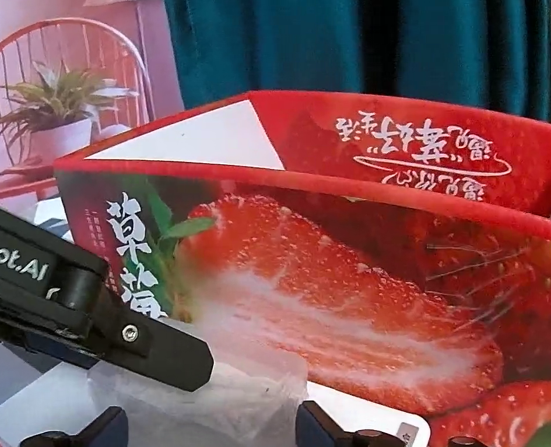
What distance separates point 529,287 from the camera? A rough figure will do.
13cm.
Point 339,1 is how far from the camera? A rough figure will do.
43cm.
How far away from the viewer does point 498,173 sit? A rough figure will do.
32cm.
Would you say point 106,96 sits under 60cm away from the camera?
No.
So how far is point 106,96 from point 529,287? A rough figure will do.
95cm.
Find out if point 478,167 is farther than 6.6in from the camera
Yes.
